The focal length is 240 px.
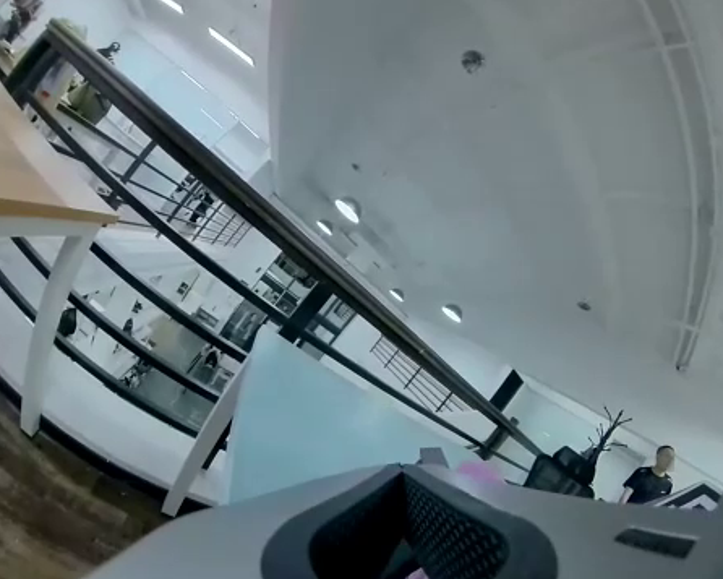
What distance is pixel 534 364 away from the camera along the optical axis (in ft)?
14.64

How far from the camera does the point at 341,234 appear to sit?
20.787 feet

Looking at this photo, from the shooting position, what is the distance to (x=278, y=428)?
29.9 cm

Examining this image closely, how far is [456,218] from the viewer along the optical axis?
3.82 metres

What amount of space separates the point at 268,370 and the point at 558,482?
6.924ft

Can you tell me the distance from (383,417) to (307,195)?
19.035ft

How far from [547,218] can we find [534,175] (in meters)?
0.60

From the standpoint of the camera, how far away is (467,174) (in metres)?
3.09

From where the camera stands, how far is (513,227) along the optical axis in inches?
123.45

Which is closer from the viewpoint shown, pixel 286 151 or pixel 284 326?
pixel 284 326

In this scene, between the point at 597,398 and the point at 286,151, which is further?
the point at 286,151

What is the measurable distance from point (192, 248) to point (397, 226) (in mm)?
4565

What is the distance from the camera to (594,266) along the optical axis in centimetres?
245.3

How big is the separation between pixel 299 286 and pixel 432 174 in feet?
18.32

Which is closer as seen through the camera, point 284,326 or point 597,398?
point 284,326

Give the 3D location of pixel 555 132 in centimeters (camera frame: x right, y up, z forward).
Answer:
(183.3, 171.5, 188.9)

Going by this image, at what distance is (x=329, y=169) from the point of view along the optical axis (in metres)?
4.63

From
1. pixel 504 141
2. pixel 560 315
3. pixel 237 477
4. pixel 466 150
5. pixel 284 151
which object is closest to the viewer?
pixel 237 477

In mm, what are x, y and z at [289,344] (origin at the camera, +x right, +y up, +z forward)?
(-205, -149, 678)

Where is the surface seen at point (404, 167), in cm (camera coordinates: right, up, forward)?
(61.2, 191.3, 371.9)

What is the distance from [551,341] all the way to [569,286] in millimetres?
1556

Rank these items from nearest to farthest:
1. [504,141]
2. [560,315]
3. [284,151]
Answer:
[504,141] < [560,315] < [284,151]

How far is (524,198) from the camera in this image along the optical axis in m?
2.71
